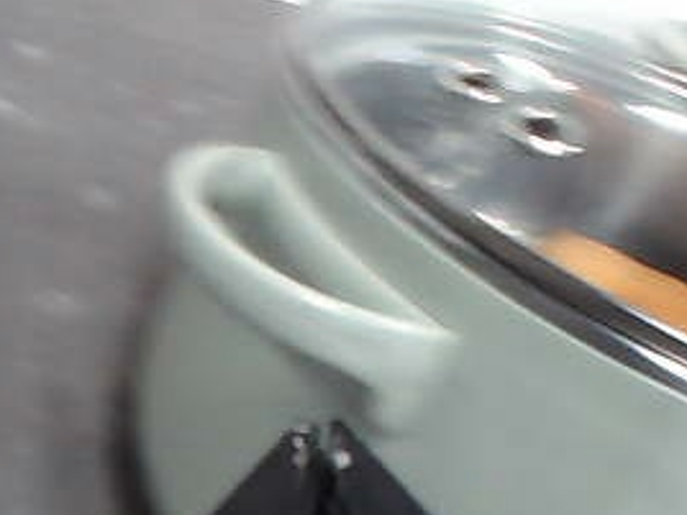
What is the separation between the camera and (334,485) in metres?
0.11

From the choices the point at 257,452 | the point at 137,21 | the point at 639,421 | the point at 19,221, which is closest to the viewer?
the point at 639,421

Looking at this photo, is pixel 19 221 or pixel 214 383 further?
pixel 19 221

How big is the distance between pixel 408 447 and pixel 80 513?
0.13 meters

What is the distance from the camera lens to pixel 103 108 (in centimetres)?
55.3

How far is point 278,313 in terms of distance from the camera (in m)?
0.21

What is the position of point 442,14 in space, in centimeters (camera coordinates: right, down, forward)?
(3.1, -7.7, 36.4)

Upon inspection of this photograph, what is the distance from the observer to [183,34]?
2.232 ft

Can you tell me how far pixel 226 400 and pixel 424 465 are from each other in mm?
55

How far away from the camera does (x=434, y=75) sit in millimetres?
345

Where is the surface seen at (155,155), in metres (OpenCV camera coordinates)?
(-0.086, -0.047, 0.530)

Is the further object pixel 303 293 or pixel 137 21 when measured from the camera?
pixel 137 21

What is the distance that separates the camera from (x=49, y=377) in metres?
0.37

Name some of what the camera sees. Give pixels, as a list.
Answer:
- potato [665, 295]

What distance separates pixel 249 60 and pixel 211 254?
479 mm

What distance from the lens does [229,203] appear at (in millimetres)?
258

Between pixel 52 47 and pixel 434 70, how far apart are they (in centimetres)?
31.2

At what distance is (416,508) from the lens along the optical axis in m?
0.11
